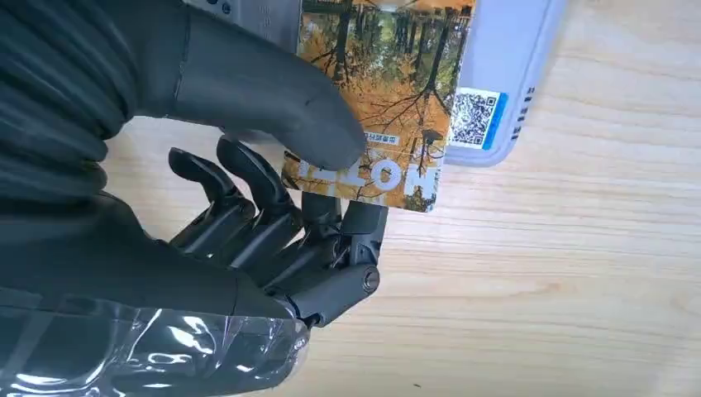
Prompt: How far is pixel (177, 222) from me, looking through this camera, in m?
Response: Depth: 0.203 m.

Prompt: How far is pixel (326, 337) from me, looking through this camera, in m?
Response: Depth: 0.251 m.

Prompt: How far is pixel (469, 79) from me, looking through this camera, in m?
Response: Depth: 0.127 m.

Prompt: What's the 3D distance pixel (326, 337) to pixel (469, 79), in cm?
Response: Roughly 19.6 cm in a straight line.

